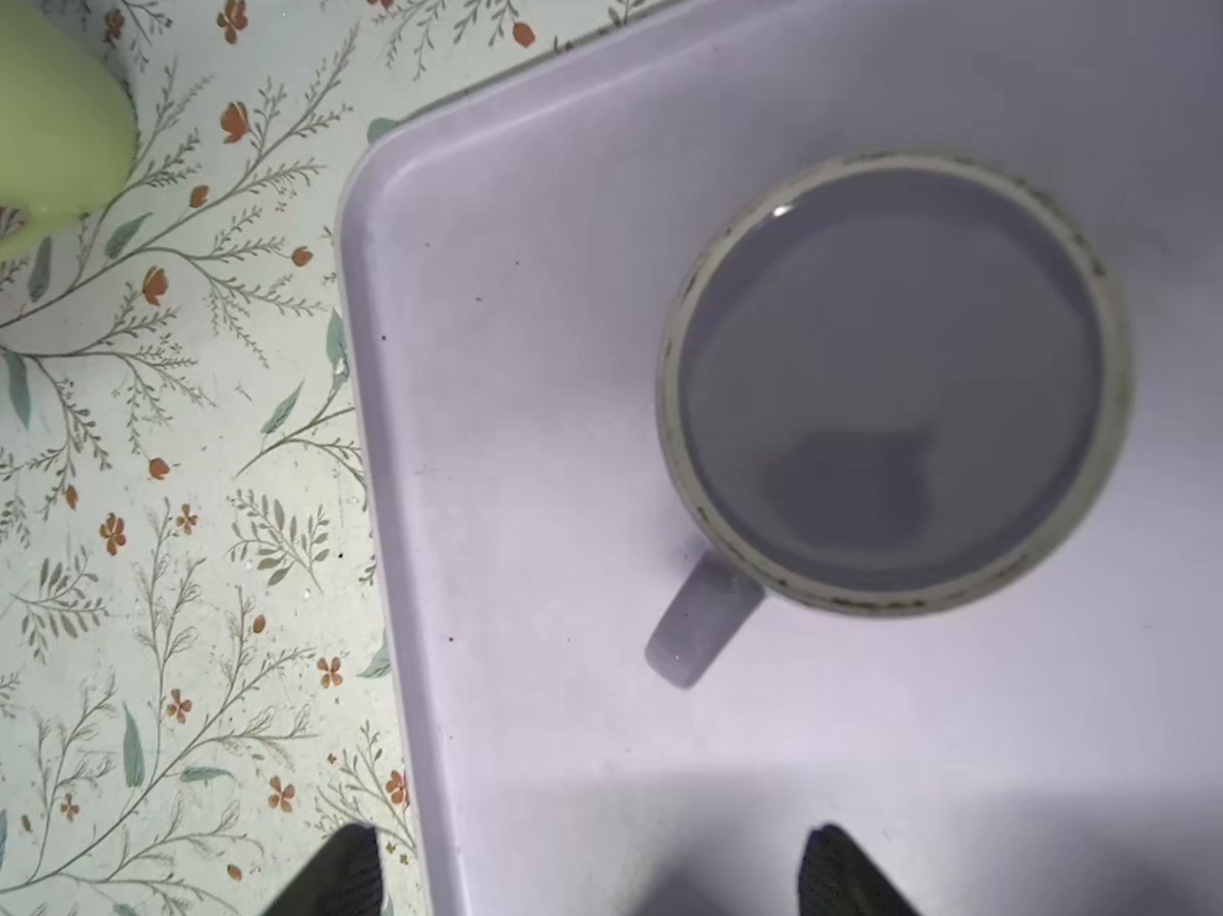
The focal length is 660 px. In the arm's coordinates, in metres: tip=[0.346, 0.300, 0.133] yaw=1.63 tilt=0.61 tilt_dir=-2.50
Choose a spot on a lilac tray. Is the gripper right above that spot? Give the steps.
Lilac tray: at (1146, 766)
Where the gripper would land: (723, 671)
Gap right in the picture ~ 0.107 m
Gap up in the picture ~ -0.015 m
Picture right, in the arm's axes = (cos(yaw), sin(yaw)) = (cos(1.63), sin(1.63)) = (-0.059, 0.998)
Picture up, in the arm's axes = (-sin(yaw), cos(yaw)) = (-0.998, -0.059)
Move = gap right * picture right + gap up * picture up = 0.107 * (-0.059, 0.998) + (-0.015) * (-0.998, -0.059) = (0.009, 0.108) m
Goal = tip + move = (0.346, 0.300) + (0.009, 0.108) = (0.355, 0.408) m
Distance to move = sqrt(0.009**2 + 0.108**2) = 0.108 m
Lined up (within 0.02 m)? 0.108 >= 0.02, so no
